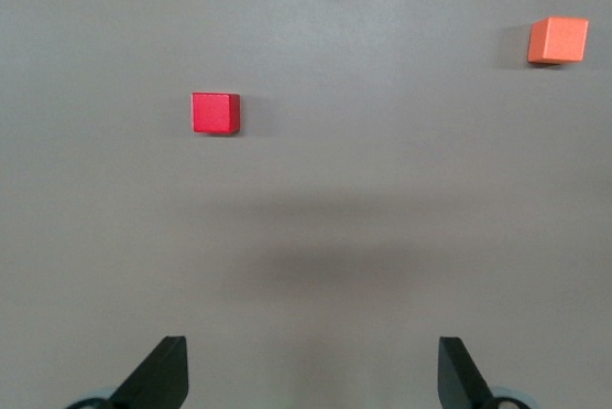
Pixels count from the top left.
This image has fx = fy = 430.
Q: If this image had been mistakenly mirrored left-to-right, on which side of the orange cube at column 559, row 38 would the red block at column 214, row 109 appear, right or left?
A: Right
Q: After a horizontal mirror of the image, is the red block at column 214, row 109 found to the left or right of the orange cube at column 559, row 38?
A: Right
